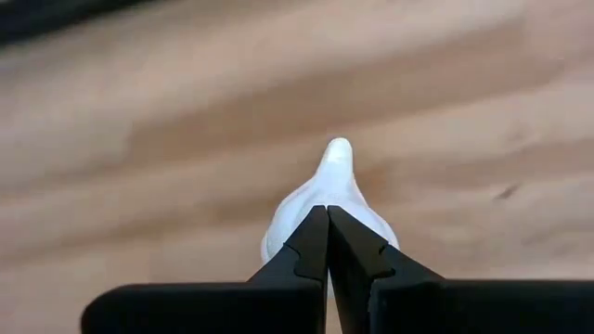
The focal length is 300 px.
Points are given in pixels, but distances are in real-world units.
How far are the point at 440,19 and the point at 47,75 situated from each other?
0.24m

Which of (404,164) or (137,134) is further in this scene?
(137,134)

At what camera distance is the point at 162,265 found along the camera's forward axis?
0.18 m

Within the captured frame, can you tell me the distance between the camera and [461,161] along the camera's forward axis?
0.495 feet

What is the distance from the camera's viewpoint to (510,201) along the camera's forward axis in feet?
0.48

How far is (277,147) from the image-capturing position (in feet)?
0.55

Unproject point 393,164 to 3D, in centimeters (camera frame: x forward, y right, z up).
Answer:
(15.7, 4.7, 0.1)

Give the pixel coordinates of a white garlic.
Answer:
[324,200]

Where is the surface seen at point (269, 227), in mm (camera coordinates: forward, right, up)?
(166, -18, -33)

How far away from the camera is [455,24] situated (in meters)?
0.15

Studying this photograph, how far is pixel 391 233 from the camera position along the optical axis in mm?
155

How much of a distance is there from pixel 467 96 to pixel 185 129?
154 mm

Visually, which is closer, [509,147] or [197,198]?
[509,147]

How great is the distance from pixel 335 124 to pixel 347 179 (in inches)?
1.19

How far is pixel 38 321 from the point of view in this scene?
20.1 cm

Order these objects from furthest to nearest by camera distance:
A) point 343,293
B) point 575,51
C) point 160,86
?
point 160,86 → point 575,51 → point 343,293

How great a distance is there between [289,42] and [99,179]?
0.14 m

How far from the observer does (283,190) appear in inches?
6.61
